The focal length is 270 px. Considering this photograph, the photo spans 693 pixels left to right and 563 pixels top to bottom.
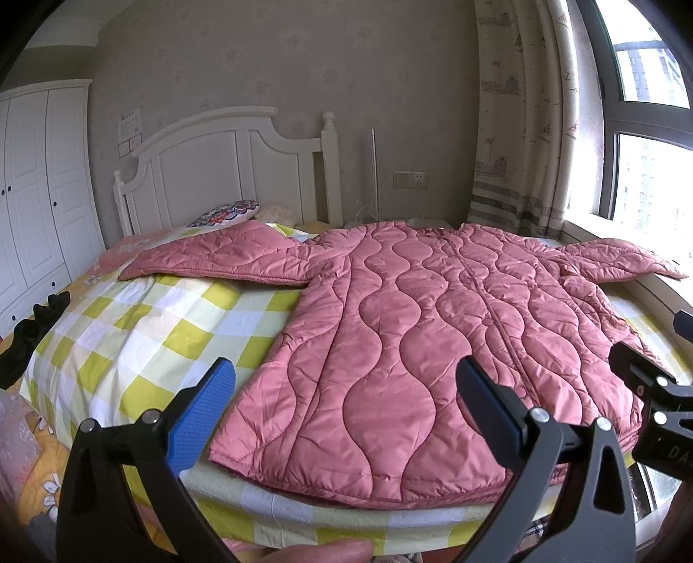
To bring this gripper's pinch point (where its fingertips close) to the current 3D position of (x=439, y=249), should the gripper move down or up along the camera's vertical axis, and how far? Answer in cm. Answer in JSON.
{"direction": "up", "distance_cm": 10.6}

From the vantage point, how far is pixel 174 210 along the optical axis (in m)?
1.375

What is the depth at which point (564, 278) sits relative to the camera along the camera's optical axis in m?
0.344

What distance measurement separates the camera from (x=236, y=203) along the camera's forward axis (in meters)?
1.179

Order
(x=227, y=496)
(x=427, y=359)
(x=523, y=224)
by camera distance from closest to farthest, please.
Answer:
(x=227, y=496), (x=427, y=359), (x=523, y=224)

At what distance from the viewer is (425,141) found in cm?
114.9

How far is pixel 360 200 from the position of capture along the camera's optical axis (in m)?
1.316

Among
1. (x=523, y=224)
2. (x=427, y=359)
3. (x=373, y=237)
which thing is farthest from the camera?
(x=523, y=224)

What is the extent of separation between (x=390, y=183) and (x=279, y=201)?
580 mm

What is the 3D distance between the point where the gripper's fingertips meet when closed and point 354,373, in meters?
0.119

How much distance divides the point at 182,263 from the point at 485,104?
1245mm

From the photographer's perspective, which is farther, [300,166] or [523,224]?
[300,166]

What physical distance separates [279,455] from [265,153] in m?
1.374

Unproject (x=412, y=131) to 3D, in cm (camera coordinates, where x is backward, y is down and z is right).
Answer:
(-112.9, -76.0, 32.2)

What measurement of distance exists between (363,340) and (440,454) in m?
0.148

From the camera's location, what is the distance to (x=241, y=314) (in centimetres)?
37.7

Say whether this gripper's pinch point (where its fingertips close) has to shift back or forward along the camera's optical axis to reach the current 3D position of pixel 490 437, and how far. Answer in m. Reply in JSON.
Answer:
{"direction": "back", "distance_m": 0.059}

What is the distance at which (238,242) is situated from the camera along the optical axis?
0.457m

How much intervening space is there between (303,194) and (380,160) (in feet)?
1.398

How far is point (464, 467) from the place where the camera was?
0.146 m

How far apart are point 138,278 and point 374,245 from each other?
0.469 meters

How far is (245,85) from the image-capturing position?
104.1 centimetres

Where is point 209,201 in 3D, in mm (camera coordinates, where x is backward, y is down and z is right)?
(-1343, -489, -789)

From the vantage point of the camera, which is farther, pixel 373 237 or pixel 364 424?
pixel 373 237

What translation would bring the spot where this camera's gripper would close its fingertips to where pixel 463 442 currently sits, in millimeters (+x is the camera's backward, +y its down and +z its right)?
(-33, 83, 87)

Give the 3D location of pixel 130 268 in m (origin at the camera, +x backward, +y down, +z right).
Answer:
(-0.400, -0.035, -0.426)
